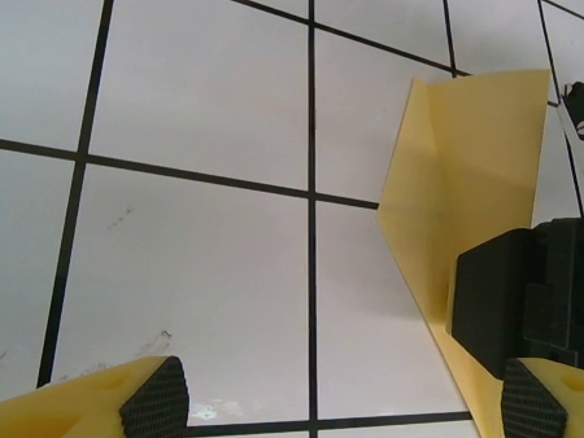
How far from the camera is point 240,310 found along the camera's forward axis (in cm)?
21.4

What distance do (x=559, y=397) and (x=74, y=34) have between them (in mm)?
221

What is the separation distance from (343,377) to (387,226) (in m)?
0.08

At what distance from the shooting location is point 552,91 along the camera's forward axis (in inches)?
13.84

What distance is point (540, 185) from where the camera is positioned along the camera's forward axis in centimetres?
31.5

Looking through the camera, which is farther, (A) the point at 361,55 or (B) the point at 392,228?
(A) the point at 361,55

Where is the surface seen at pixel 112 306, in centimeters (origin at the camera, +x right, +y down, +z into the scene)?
(-6.5, 3.2, 19.5)

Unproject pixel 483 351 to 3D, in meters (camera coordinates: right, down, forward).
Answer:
(0.073, 0.051, 0.193)

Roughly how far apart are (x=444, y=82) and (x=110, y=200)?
191 mm

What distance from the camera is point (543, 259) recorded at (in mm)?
176

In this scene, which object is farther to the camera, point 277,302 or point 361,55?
point 361,55

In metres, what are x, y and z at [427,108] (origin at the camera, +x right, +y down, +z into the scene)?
(0.079, -0.065, 0.292)

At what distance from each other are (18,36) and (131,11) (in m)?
0.05

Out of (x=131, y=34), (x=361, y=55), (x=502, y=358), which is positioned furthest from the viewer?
(x=361, y=55)

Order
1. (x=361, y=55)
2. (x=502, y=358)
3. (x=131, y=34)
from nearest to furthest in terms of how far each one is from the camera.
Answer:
1. (x=502, y=358)
2. (x=131, y=34)
3. (x=361, y=55)

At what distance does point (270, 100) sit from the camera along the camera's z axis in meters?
0.25

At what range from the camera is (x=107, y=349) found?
19.1cm

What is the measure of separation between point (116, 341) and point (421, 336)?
137mm

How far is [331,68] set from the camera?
271 millimetres

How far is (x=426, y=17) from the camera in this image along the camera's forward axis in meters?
0.32

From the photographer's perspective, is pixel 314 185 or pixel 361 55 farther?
pixel 361 55

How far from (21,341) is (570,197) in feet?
1.03

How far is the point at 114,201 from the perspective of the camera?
0.21m
